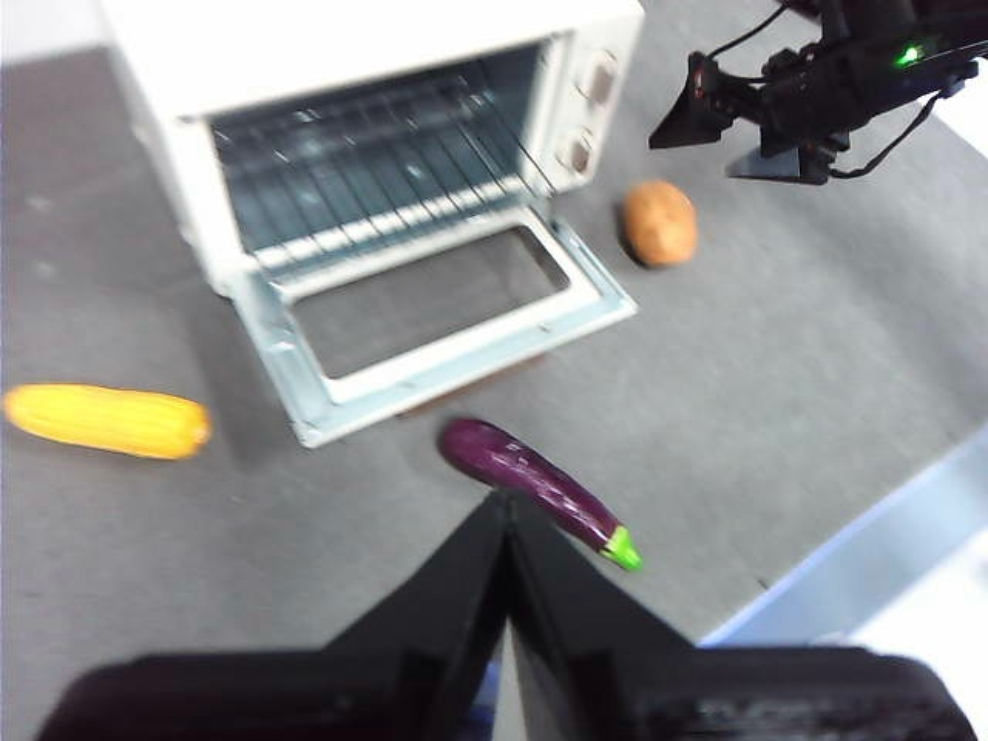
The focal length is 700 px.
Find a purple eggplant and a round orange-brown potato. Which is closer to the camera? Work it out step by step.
Purple eggplant: at (533, 483), depth ≈ 49.8 cm
Round orange-brown potato: at (659, 224), depth ≈ 63.4 cm
Comparison: 49.8 < 63.4
Closer: purple eggplant
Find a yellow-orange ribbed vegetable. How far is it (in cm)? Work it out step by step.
Location: (104, 422)
Opposite edges: (104, 449), (110, 388)
Span in the image = sqrt((110 - 104)^2 + (449 - 388)^2) = 61 px
Physical span ≈ 4.3 cm
Distance = focal length * physical span / span in the image = 700 * 4.3 / 61 = 49.3 cm
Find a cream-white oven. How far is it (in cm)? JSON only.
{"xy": [371, 139], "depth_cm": 66.4}
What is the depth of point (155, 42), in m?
0.44
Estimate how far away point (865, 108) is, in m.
0.48
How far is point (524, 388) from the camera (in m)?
0.58
